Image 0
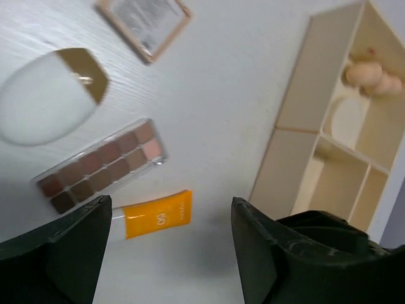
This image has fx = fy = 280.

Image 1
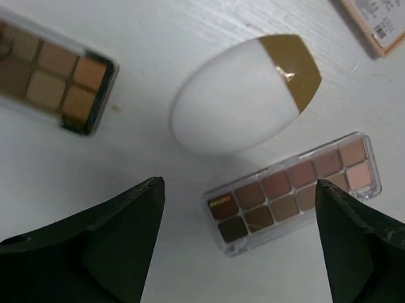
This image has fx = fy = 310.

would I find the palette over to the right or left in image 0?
left
